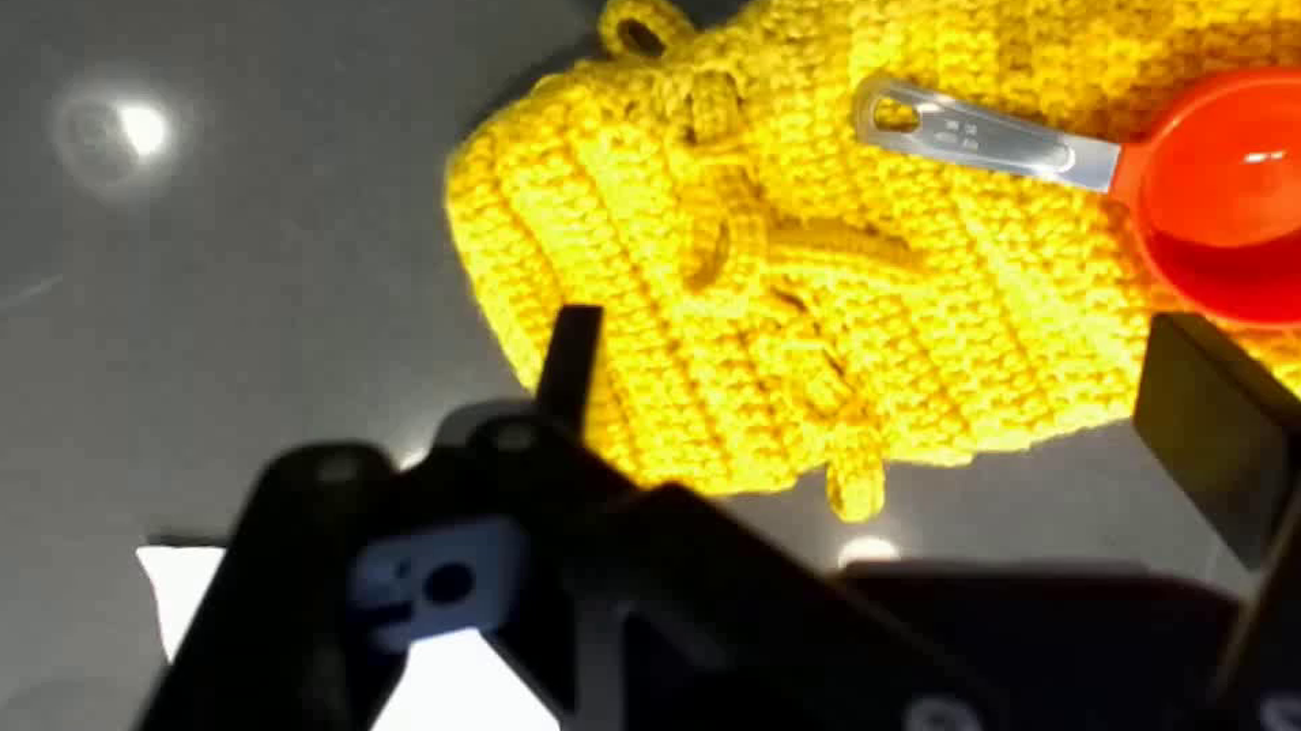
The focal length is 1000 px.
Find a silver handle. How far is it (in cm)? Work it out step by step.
Position in the image: (975, 136)
Edges: (854, 104), (1112, 175)
Size in pixels = sqrt((1112 - 854)^2 + (175 - 104)^2) = 268 px
Real size: about 7.1 cm
Depth = focal length * real size / size in pixels = 1000 * 7.1 / 268 = 26.5 cm
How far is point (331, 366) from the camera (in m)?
0.36
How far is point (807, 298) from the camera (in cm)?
29.8
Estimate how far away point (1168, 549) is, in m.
0.33
